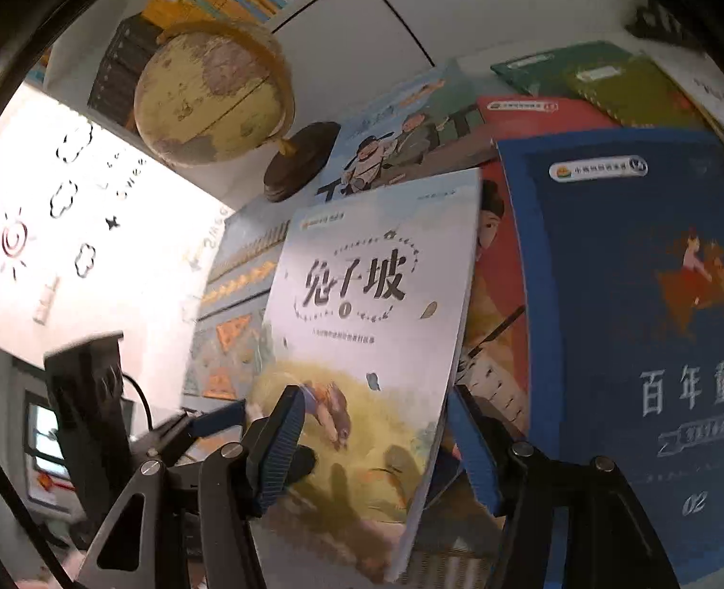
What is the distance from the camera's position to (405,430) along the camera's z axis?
0.112 m

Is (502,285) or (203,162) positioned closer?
(502,285)

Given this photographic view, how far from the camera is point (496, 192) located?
0.470 feet

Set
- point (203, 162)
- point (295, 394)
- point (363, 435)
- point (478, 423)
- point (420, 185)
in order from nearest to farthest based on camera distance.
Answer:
point (478, 423) → point (295, 394) → point (363, 435) → point (420, 185) → point (203, 162)

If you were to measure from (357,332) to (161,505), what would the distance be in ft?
0.389

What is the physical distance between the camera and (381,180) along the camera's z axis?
202mm

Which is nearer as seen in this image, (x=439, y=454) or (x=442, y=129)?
(x=439, y=454)

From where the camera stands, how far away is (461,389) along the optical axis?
100 mm

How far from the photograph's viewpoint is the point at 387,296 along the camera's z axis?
145 millimetres

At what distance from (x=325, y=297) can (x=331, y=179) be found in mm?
142

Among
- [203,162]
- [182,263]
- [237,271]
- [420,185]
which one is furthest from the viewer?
[182,263]

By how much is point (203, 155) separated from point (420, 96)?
0.229m

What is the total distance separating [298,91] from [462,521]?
49.6cm

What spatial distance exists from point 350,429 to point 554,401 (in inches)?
3.58

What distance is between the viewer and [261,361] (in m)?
0.202

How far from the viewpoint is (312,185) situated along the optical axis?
0.318 m

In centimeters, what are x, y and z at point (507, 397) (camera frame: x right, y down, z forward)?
(5.9, 4.1, 10.4)

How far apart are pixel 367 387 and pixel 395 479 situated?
0.044 metres

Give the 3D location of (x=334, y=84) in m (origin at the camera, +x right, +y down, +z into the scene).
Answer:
(-0.041, -0.301, 0.342)

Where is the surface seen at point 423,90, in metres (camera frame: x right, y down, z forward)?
(0.061, -0.211, 0.245)

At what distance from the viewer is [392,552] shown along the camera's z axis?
9.2 centimetres

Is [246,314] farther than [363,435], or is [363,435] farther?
[246,314]

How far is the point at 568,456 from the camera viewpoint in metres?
0.075
